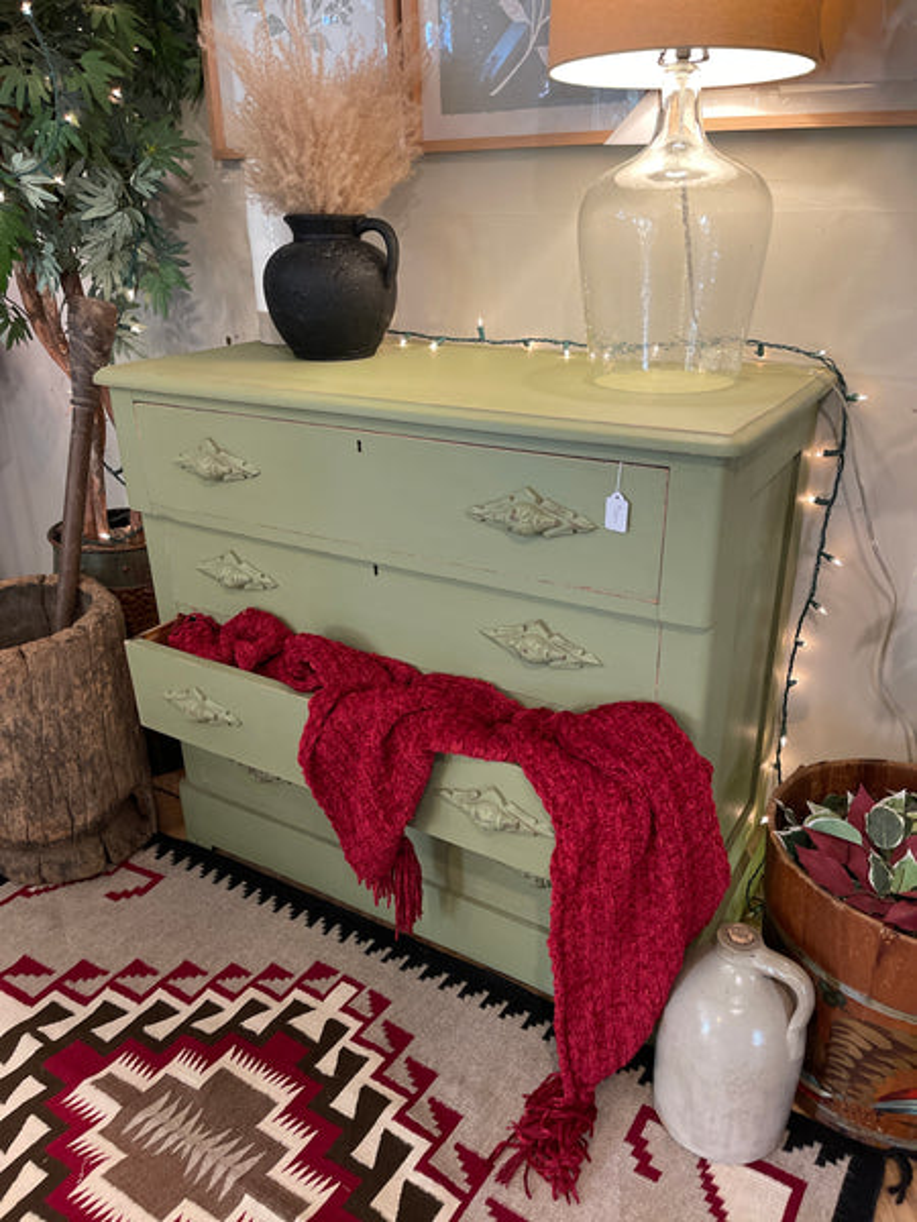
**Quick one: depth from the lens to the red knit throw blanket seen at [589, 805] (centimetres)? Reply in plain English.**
The distance from the camera to the red knit throw blanket seen at [589, 805] is 161.2 cm.

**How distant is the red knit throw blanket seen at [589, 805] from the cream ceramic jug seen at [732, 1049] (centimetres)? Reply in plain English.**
Taking depth into account, the cream ceramic jug seen at [732, 1049] and the red knit throw blanket seen at [589, 805] are 37.2 cm apart.

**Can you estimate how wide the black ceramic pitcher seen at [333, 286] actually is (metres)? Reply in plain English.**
The width across the black ceramic pitcher seen at [333, 286] works out to 0.214 m.

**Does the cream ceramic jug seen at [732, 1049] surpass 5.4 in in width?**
Yes

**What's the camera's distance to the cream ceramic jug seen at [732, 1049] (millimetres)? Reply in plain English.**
The depth of the cream ceramic jug seen at [732, 1049] is 1675 mm.

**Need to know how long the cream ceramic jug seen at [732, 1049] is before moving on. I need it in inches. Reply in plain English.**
The maximum extent of the cream ceramic jug seen at [732, 1049] is roughly 11.8 in.

